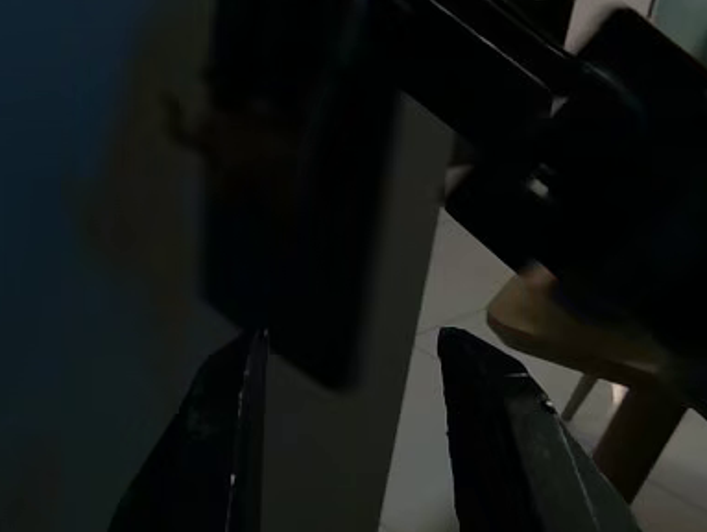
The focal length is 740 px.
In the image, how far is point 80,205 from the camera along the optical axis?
0.238 metres

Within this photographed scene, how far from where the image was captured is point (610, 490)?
0.079 m

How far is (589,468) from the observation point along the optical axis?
8.1 cm

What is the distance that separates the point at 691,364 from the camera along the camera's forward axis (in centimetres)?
19.5

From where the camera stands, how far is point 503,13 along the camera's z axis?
160 mm

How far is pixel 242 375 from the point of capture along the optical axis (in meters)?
0.095
